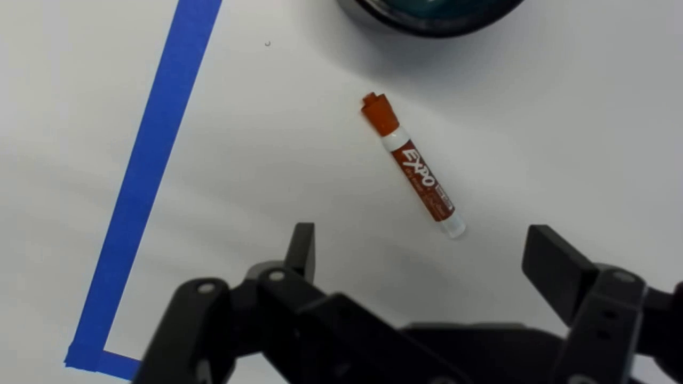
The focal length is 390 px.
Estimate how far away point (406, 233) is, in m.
0.298
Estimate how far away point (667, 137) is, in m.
0.281
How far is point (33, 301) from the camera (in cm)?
30.7
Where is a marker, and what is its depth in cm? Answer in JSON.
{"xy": [378, 111], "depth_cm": 26.4}
